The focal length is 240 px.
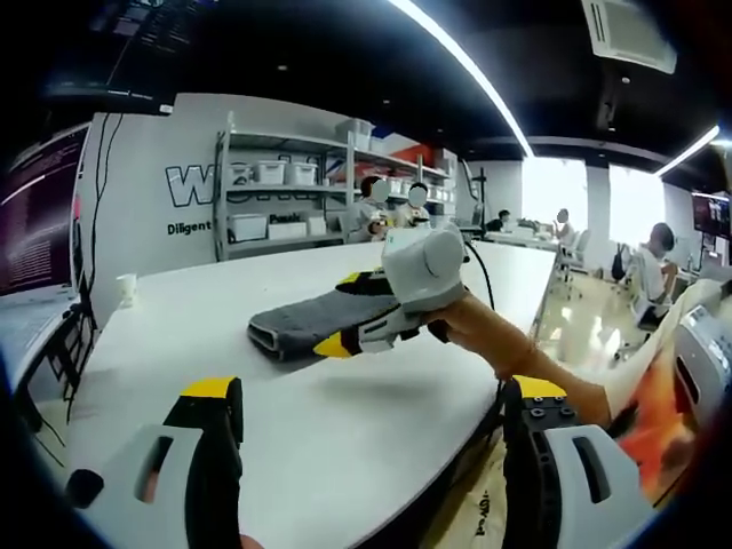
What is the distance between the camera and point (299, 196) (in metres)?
2.951

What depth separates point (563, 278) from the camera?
144.58 inches

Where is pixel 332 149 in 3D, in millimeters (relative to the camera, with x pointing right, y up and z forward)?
(-480, 1570, 2734)

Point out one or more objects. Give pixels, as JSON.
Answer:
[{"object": "wall", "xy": [149, 160]}]

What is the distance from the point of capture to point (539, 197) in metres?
4.688

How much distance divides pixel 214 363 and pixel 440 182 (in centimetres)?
518.8

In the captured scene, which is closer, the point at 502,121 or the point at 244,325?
the point at 244,325

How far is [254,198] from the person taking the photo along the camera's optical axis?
253.1cm

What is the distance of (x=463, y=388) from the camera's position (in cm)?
26.1

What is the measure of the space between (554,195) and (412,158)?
3608 mm

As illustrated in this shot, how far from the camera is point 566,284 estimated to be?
3.531 metres

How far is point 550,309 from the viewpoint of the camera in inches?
104.14

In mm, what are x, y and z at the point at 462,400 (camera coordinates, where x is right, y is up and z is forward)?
(106, -145, 239)

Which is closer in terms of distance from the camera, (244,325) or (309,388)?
(309,388)

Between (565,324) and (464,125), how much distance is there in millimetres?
3906

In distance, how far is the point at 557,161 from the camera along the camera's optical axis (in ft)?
13.508

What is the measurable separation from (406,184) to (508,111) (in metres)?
1.999

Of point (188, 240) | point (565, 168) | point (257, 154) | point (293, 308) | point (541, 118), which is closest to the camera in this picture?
point (293, 308)
